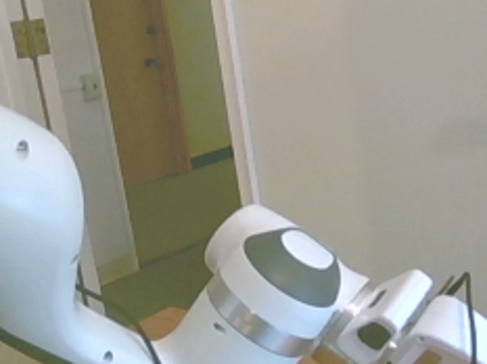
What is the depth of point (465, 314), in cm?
65.3
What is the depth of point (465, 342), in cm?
63.6
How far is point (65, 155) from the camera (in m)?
0.52
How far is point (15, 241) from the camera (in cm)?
49.5
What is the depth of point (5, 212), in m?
0.48
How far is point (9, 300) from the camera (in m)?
0.53
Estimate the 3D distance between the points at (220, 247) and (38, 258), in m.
0.21
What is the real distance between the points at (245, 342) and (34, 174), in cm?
20.9
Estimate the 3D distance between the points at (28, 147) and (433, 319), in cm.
33.2
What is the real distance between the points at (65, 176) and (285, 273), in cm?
18.0
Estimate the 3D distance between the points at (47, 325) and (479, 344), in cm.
32.0
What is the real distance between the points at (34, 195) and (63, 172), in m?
0.03
